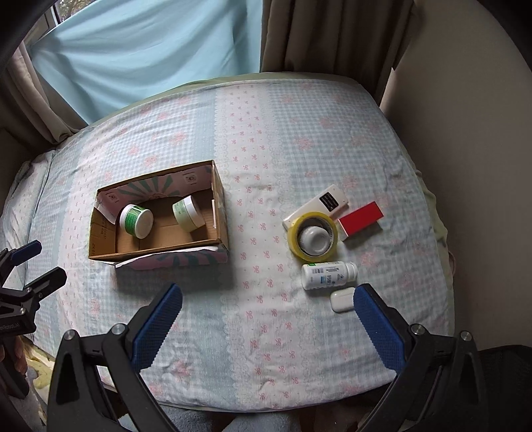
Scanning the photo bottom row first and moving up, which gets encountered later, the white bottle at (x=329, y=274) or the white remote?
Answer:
the white remote
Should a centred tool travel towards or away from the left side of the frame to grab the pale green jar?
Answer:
towards
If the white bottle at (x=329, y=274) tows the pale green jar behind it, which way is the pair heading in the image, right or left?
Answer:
right
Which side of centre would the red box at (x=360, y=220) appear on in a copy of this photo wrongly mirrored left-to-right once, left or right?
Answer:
left
